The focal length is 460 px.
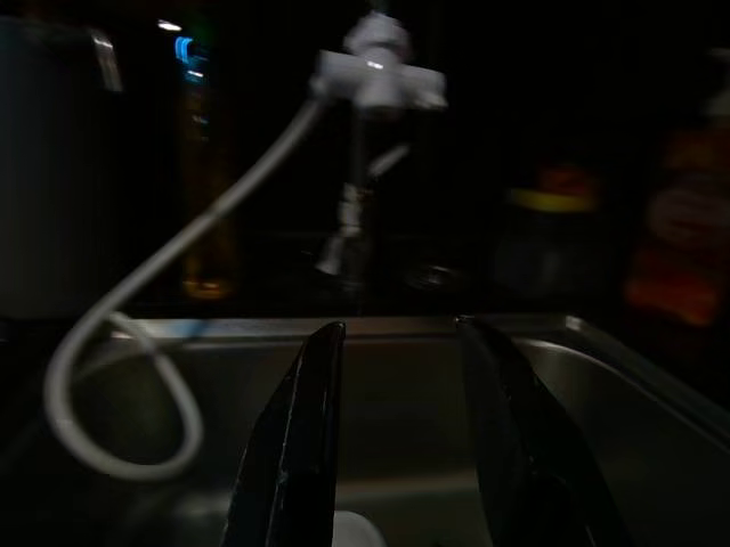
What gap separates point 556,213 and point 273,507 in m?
0.505

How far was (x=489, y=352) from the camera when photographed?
8.8 cm

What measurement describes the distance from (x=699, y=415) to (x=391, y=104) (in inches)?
13.92

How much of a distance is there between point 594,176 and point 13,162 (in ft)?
1.785

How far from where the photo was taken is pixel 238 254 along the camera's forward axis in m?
0.491

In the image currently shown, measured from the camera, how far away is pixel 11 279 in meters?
0.375

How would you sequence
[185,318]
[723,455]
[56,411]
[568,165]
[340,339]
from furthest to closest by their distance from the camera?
[568,165] → [185,318] → [723,455] → [56,411] → [340,339]

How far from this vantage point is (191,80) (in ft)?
1.327

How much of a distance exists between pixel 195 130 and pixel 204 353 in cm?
20.6

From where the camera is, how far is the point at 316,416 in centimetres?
7.2

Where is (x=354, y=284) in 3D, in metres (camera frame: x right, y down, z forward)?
(-0.012, 0.020, 0.504)

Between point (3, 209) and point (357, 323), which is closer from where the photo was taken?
point (3, 209)

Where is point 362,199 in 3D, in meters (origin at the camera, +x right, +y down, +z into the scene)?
(-0.003, -0.067, 0.465)

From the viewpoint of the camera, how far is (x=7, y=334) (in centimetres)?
34.2

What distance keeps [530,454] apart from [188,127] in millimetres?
416

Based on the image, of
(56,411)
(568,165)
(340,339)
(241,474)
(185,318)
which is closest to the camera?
(241,474)

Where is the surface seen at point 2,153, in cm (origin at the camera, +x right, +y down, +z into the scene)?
(-27.0, -8.4, 34.2)

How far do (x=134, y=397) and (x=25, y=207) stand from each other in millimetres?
178

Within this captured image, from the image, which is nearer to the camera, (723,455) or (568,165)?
(723,455)

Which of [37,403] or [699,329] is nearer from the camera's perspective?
[37,403]

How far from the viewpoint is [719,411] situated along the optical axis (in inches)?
14.57

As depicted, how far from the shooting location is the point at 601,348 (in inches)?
19.00

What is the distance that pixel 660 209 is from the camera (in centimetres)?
48.1
